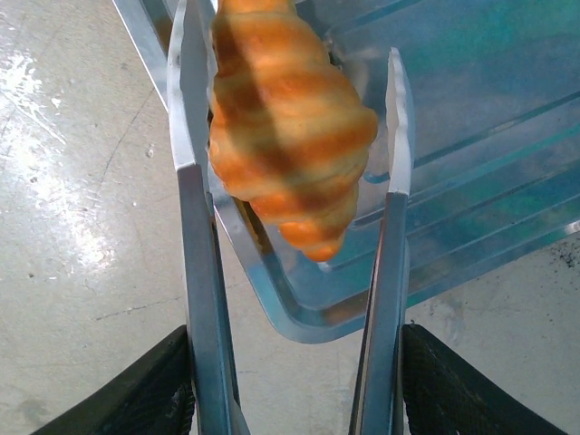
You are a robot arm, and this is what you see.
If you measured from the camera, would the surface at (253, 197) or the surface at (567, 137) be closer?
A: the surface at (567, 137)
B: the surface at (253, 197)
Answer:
B
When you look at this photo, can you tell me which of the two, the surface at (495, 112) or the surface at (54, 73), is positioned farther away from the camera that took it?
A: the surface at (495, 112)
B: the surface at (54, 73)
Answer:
A
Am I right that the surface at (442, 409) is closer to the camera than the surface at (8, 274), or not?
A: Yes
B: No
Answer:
A
